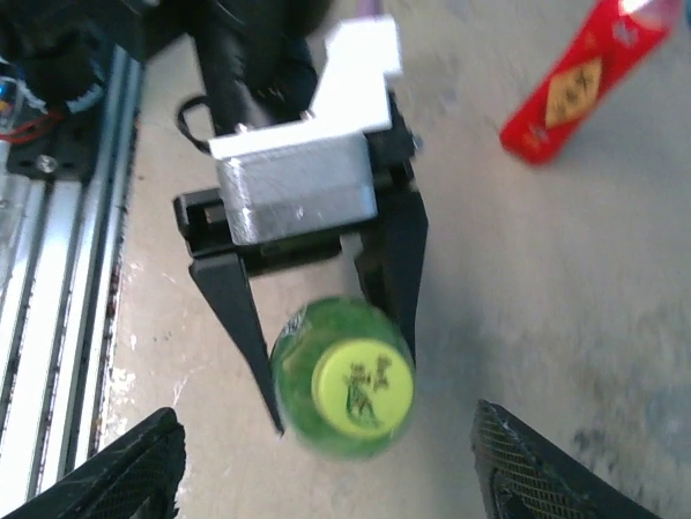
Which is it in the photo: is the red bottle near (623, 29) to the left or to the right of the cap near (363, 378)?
Right.
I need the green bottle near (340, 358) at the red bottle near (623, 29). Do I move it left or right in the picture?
Right.
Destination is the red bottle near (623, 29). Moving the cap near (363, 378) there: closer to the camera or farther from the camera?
Farther.
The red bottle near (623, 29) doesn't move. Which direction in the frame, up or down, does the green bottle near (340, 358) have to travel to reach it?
Up.
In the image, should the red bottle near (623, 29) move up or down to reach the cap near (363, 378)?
Down.
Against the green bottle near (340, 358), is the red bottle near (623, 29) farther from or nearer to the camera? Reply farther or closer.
Farther.
